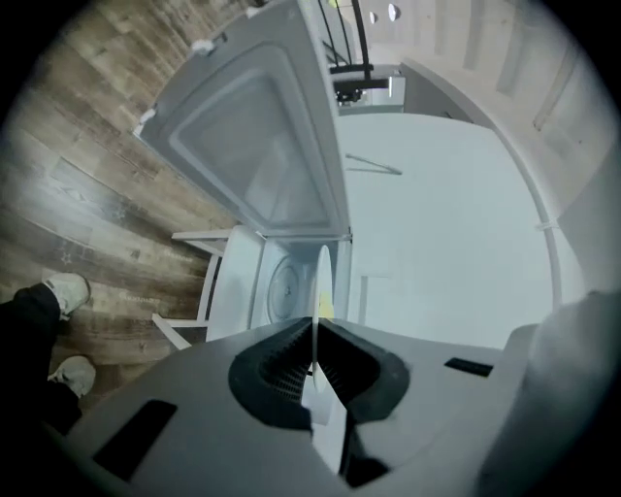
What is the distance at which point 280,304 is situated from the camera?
420 mm

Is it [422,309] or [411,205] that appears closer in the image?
[422,309]

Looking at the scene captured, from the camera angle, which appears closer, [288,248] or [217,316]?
[217,316]

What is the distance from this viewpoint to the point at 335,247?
1.117ft

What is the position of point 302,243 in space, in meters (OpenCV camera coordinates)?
(-0.028, -0.010, 0.363)

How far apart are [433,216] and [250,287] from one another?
2.656ft

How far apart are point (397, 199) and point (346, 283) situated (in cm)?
59.3

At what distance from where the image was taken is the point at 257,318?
0.323 meters

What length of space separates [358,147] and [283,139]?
925 millimetres

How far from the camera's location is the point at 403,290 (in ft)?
1.778

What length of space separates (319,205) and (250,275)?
0.248m

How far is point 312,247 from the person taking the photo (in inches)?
14.92

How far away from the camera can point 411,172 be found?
0.670m

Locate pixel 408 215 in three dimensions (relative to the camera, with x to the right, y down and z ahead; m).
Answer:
(0.455, -0.149, 0.618)

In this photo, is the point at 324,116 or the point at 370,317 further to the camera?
the point at 370,317

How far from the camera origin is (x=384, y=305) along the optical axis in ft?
1.704

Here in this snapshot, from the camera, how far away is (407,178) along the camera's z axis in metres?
0.669

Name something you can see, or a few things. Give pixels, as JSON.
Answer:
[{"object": "plate", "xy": [320, 282]}]
